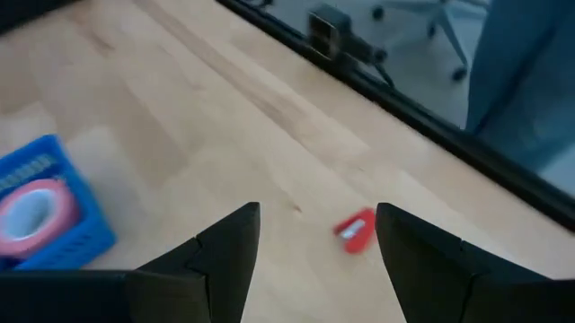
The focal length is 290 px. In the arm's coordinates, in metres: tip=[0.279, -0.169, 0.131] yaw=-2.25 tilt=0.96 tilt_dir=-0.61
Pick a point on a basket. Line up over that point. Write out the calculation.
Basket: at (39, 161)
Spot straight below the gripper: (322, 291)
Gap right in the picture: about -0.251 m
Gap up in the picture: about 0.107 m
Picture right, in the arm's axes = (cos(yaw), sin(yaw)) = (cos(-2.25), sin(-2.25)) = (-0.628, -0.778)
Picture up, in the arm's axes = (-sin(yaw), cos(yaw)) = (0.778, -0.628)
Move = gap right * picture right + gap up * picture up = -0.251 * (-0.628, -0.778) + 0.107 * (0.778, -0.628) = (0.241, 0.128) m
Goal = tip + move = (0.279, -0.169) + (0.241, 0.128) = (0.520, -0.041) m
Distance to move = sqrt(0.241^2 + 0.128^2) = 0.273 m
Lined up to begin with (within 0.02 m)? 0.273 >= 0.02, so no
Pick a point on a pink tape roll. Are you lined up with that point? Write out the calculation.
Pink tape roll: at (39, 209)
Spot straight below the gripper: (322, 291)
Gap right in the picture: about -0.230 m
Gap up in the picture: about 0.060 m
Picture right, in the arm's axes = (cos(yaw), sin(yaw)) = (cos(-2.25), sin(-2.25)) = (-0.628, -0.778)
Picture up, in the arm's axes = (-sin(yaw), cos(yaw)) = (0.778, -0.628)
Move = gap right * picture right + gap up * picture up = -0.230 * (-0.628, -0.778) + 0.060 * (0.778, -0.628) = (0.191, 0.141) m
Goal = tip + move = (0.279, -0.169) + (0.191, 0.141) = (0.470, -0.028) m
Distance to move = sqrt(0.191^2 + 0.141^2) = 0.237 m
Lined up (within 0.02 m)? 0.237 >= 0.02, so no
